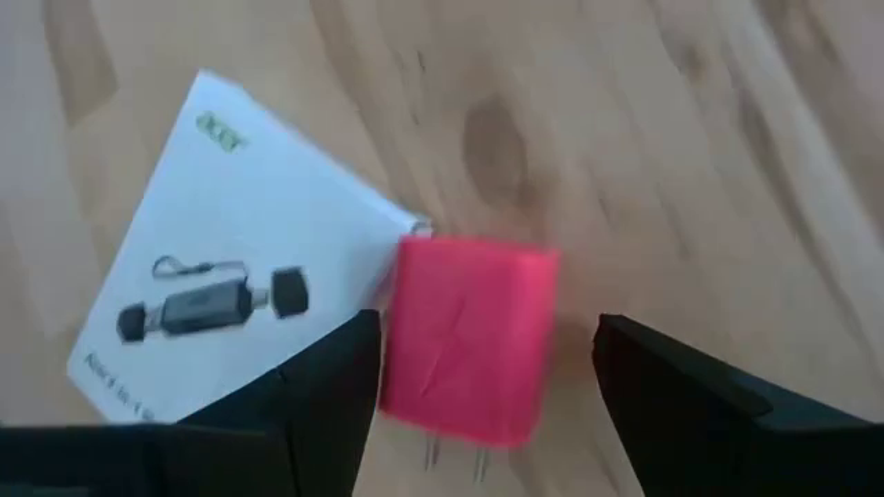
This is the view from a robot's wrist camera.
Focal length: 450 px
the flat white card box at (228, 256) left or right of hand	Left.
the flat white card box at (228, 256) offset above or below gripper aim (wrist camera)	Up: 0.9cm.
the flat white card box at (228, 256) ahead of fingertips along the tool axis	2.3cm.
